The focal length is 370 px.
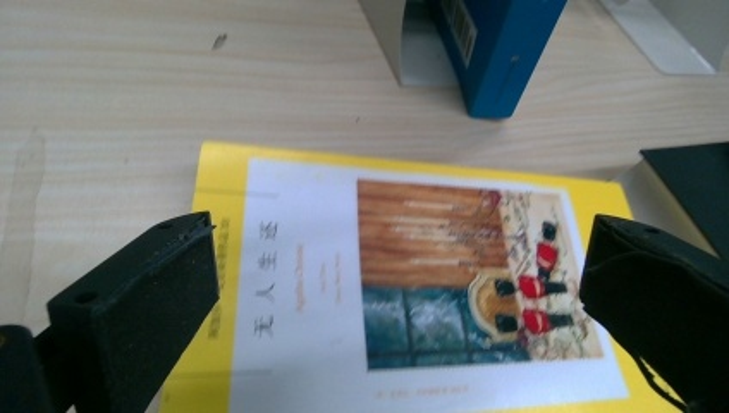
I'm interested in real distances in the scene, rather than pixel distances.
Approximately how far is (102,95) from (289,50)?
0.343ft

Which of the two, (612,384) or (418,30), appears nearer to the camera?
(612,384)

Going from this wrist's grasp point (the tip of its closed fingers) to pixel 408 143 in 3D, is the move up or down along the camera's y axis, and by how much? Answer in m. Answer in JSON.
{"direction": "up", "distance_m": 0.044}

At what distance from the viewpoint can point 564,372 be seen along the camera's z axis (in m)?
0.153

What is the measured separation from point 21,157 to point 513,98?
0.821 ft

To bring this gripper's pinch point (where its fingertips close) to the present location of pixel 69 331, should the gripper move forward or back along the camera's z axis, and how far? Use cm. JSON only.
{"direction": "back", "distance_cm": 6.0}

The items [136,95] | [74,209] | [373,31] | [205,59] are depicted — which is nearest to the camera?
[74,209]

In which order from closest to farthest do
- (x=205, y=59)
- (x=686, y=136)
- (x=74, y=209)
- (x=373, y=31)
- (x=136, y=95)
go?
(x=74, y=209)
(x=136, y=95)
(x=205, y=59)
(x=373, y=31)
(x=686, y=136)

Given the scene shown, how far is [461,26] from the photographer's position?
235 mm

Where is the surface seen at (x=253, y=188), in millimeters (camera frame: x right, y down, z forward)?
(-47, -8, 158)

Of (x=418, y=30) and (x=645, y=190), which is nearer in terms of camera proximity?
(x=645, y=190)

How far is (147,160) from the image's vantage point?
0.560 feet

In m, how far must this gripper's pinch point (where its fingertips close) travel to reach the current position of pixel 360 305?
0.045

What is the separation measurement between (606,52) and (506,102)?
18.5 centimetres

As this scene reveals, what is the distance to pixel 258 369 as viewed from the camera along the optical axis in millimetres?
126

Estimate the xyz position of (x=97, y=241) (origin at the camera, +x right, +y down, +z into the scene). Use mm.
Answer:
(-107, 14, 148)

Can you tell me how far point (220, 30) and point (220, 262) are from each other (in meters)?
0.156

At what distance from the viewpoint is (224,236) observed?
0.146 meters

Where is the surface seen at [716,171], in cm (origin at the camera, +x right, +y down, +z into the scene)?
(20.7, -2.1, 21.8)

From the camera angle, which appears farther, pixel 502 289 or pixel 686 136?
pixel 686 136

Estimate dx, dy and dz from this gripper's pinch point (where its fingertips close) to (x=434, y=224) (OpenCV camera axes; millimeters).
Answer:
(22, 1, 57)

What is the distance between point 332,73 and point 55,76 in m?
0.141

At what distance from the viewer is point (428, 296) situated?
15.4 centimetres

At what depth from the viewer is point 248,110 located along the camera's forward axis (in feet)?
0.655

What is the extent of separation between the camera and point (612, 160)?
259 millimetres

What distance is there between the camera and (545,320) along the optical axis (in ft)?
0.532

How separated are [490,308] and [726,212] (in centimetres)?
15.3
